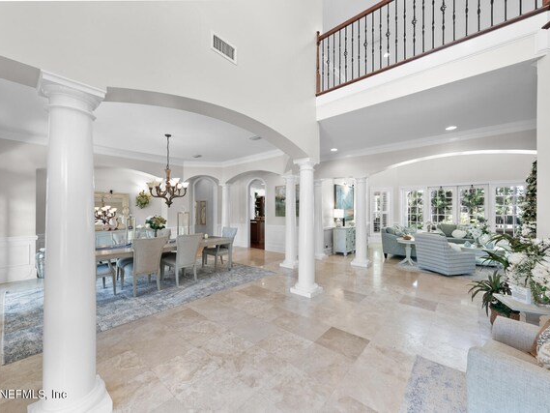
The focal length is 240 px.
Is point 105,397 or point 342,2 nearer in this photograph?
point 105,397

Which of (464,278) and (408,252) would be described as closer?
(464,278)

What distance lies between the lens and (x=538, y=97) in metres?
2.26

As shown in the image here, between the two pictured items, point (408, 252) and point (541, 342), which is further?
point (408, 252)

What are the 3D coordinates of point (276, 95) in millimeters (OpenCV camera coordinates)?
(18, -1426, 3087)

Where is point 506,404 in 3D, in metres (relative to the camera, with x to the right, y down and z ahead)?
(1.19, 1.02, 1.27)

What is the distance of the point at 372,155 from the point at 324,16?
121 inches

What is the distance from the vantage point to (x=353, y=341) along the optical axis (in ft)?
8.26

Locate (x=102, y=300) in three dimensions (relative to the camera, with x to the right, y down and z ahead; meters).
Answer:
(-2.58, 1.40, 3.51)

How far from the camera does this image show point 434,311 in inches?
128

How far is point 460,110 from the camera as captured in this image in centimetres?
343

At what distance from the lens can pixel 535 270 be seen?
197 centimetres

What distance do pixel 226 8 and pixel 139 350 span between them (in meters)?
3.60

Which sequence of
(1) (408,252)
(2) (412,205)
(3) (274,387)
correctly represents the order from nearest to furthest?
(3) (274,387)
(1) (408,252)
(2) (412,205)

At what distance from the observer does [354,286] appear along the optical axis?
4.25 m

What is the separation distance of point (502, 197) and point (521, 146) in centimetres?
512

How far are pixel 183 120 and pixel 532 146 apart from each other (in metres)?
5.56

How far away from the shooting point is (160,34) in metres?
1.92

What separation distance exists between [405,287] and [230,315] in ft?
9.96

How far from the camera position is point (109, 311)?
3.12 m

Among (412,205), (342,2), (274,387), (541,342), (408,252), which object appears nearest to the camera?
(541,342)

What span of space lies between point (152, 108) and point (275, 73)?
6.15 ft

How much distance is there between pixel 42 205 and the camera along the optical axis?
540 cm
